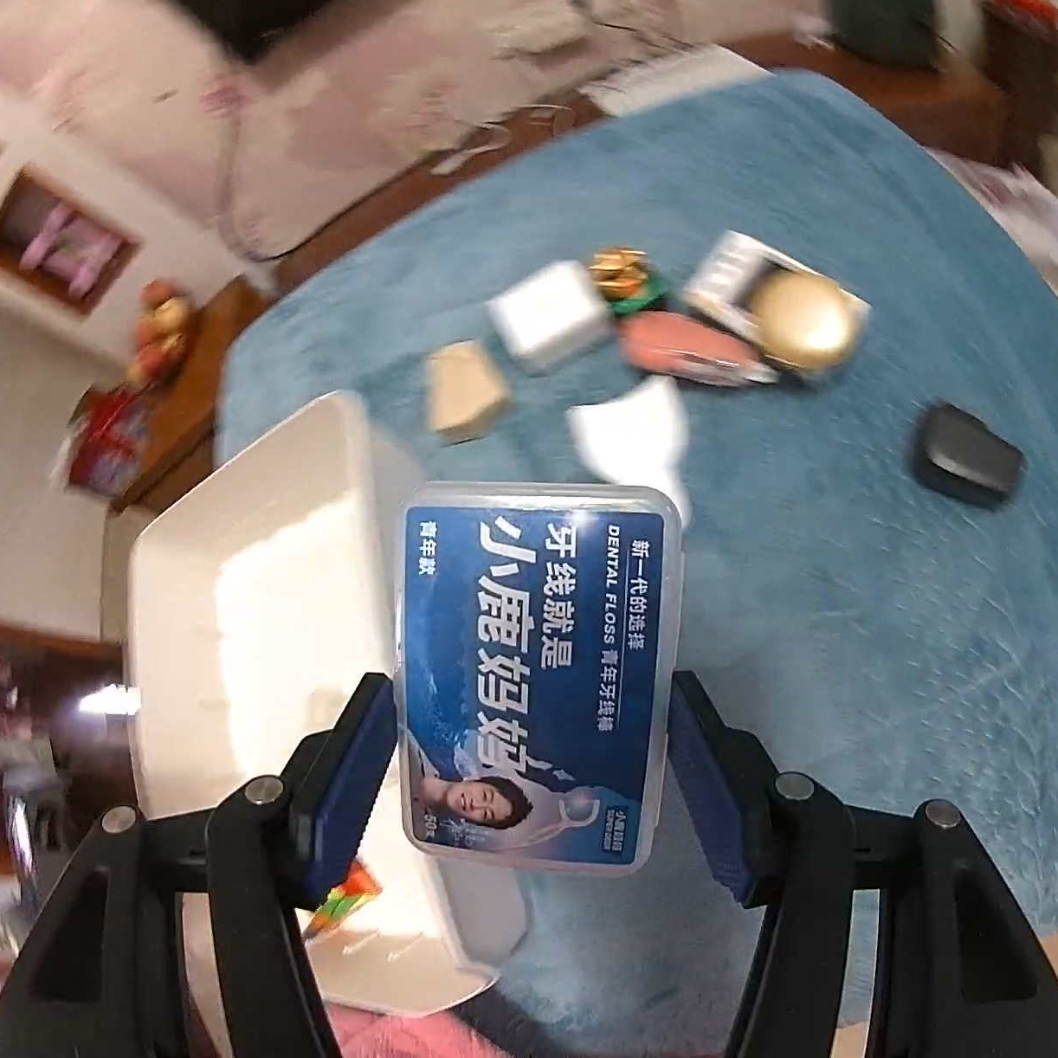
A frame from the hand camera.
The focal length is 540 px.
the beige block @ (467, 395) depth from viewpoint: 0.307 metres
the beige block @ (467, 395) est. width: 0.048 metres
